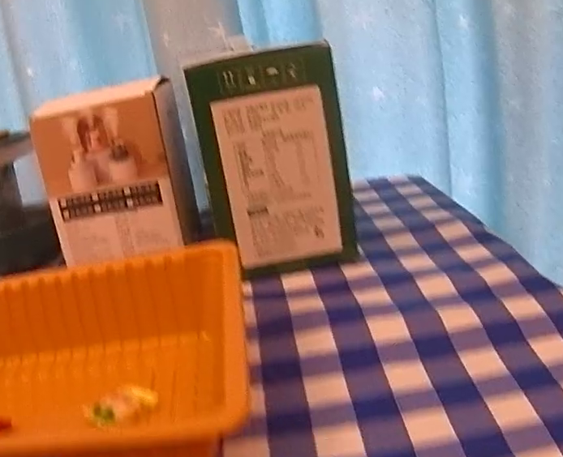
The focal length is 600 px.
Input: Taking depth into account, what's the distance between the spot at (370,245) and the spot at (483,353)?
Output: ~216 mm
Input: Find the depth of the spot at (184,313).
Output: ~468 mm
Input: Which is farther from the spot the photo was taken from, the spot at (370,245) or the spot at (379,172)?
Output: The spot at (379,172)
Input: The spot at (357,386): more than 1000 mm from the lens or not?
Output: Nope
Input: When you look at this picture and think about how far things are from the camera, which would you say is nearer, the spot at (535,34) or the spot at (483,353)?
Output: The spot at (483,353)
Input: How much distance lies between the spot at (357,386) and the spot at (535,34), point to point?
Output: ~603 mm
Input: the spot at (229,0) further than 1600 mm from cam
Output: Nope
